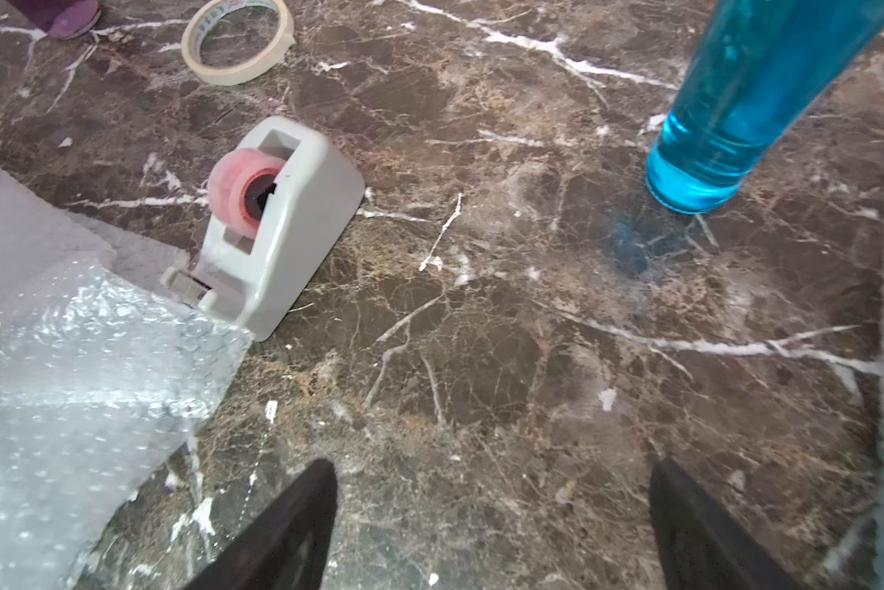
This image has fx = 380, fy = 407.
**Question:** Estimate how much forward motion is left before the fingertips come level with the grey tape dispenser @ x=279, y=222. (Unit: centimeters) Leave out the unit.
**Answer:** 14

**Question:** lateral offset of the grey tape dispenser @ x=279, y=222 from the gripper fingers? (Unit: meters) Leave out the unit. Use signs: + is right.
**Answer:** -0.12

